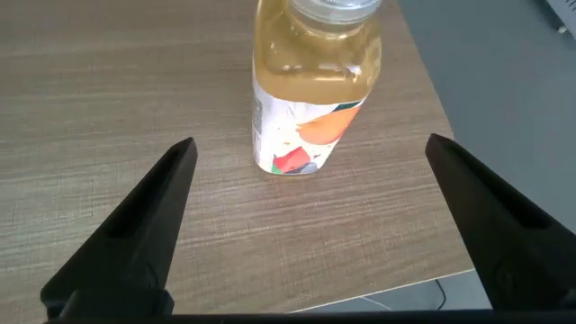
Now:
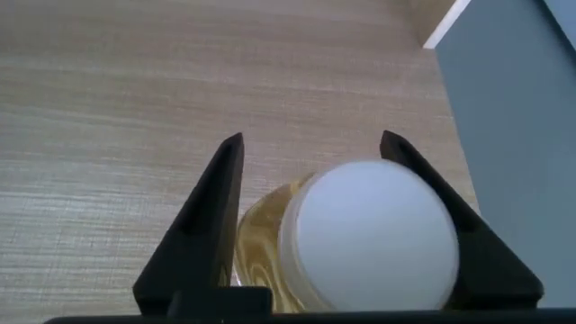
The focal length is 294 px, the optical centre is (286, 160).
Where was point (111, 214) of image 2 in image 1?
[104, 184]
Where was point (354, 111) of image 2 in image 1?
hidden
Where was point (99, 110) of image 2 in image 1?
[69, 90]
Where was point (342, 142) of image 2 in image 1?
hidden
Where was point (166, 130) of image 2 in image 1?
[140, 98]
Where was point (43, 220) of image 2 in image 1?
[38, 200]
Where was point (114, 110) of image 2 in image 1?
[84, 87]
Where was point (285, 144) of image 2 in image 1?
hidden
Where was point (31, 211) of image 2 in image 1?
[23, 194]
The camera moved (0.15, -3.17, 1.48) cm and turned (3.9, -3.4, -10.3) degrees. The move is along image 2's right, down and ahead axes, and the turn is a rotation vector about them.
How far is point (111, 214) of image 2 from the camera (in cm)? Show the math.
In image 1: (104, 184)
Lens distortion: small
Corrected for the turn = (104, 184) rotated by (-3.9, 3.4, 10.3) degrees = (124, 172)
Shift in y = 172 − 214 = -42 px
Pixels from centre = 172 − 160 = 12 px
Depth = (focal length × move down − pixels from centre × move ahead) / shift = (294 × (-3.17) − 12 × 1.48) / (-42) = (-931.98 − 17.76) / (-42) = -949.74 / (-42) = 22.6 cm
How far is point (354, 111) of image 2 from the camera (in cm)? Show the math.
In image 1: hidden, so can't triangulate
Depth by eye ≈ 29.6 cm
